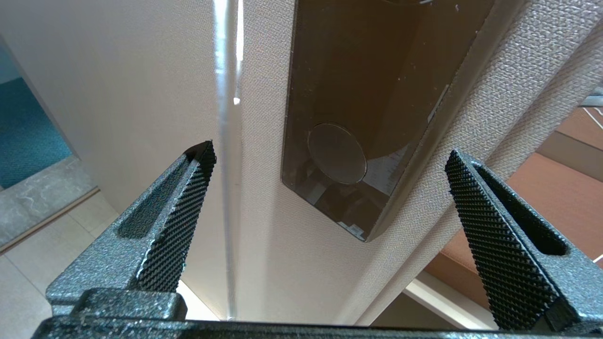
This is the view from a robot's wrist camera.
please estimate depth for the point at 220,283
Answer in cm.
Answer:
61.5
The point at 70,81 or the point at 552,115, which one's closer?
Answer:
point at 552,115
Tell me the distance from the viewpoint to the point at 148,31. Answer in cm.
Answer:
24.1
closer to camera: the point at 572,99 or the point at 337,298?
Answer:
point at 572,99
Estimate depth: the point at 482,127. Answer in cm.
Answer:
11.6
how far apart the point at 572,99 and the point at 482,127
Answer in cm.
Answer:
2.8
